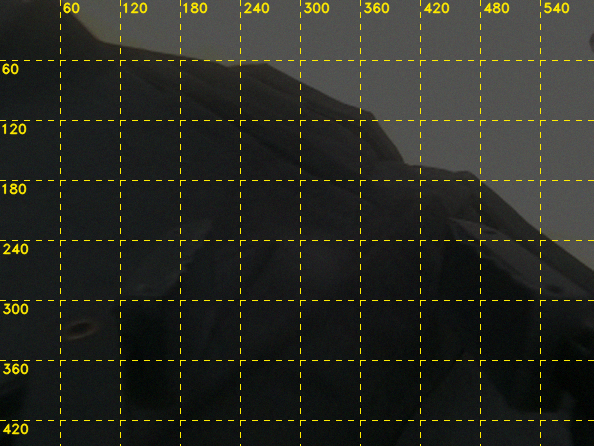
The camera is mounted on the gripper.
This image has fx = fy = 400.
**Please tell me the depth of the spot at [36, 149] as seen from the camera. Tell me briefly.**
It's about 216 mm away.

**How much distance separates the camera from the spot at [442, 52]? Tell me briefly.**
I'd estimate 246 mm.

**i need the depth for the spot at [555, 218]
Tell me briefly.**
I'd estimate 188 mm.

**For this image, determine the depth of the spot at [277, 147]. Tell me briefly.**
Approximately 203 mm.

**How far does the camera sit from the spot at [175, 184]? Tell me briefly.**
Somewhere near 200 mm.

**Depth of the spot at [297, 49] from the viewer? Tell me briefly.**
254 mm from the camera.

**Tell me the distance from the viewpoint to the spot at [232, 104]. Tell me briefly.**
Around 219 mm.

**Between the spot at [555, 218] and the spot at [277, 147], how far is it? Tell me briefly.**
Approximately 136 mm.

